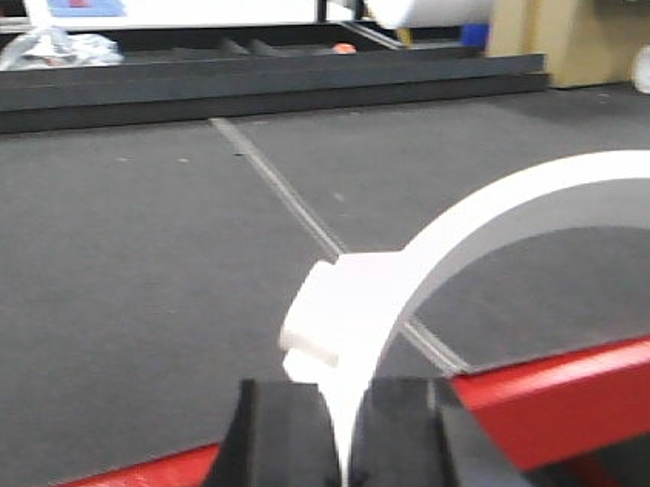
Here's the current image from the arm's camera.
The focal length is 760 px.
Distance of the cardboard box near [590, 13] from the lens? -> around 159.3cm
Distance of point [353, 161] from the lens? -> around 117.8cm
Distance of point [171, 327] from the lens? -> around 74.5cm
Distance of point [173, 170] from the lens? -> around 112.4cm
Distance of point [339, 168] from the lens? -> around 114.3cm
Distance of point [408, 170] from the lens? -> around 113.7cm
